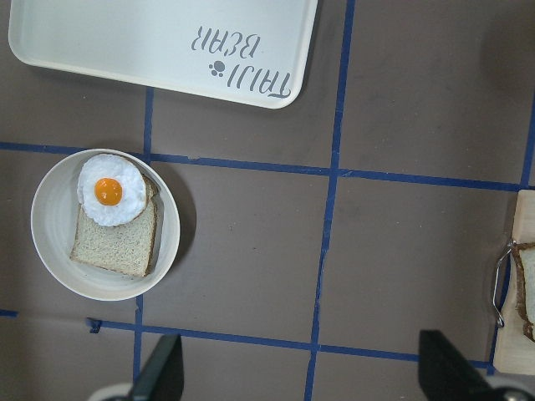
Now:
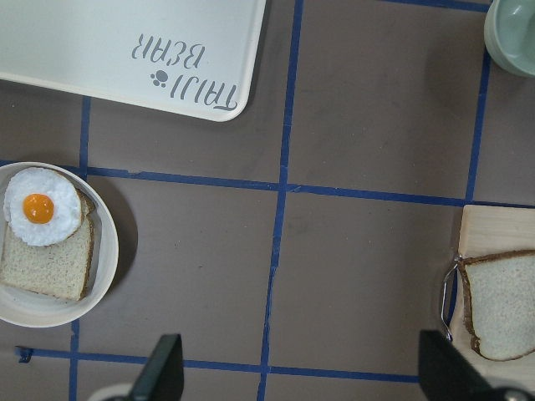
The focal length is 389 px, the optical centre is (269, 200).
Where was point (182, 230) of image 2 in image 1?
[237, 213]
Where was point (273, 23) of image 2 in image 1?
[327, 11]
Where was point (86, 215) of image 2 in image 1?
[150, 198]
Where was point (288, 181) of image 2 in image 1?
[340, 166]
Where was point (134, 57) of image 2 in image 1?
[193, 48]
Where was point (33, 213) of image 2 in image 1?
[104, 196]
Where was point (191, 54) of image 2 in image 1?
[246, 44]
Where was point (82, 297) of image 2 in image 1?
[146, 274]
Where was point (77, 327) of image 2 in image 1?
[141, 301]
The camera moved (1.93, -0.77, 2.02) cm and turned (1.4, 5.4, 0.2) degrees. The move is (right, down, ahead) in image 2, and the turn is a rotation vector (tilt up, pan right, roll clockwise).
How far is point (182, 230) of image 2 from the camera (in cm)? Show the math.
Match in image 1: (237, 213)
Lens distortion: small
Corrected for the turn = (237, 213) rotated by (-1.4, -5.4, -0.2) degrees = (200, 223)
Shift in x = 200 − 182 = 18 px
Pixels from centre = 200 − 269 = -69 px
Depth = (focal length × move right − pixels from centre × move ahead) / shift = (389 × 1.93 − (-69) × 2.02) / 18 = (750.77 − (-139.38)) / 18 = 890.15 / 18 = 49.5 cm
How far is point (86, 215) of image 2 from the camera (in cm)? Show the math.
Match in image 1: (150, 198)
Lens distortion: small
Corrected for the turn = (150, 198) rotated by (-1.4, -5.4, -0.2) degrees = (109, 208)
Shift in x = 109 − 86 = 23 px
Pixels from centre = 109 − 269 = -160 px
Depth = (focal length × move right − pixels from centre × move ahead) / shift = (389 × 1.93 − (-160) × 2.02) / 23 = (750.77 − (-323.2)) / 23 = 1073.97 / 23 = 46.7 cm
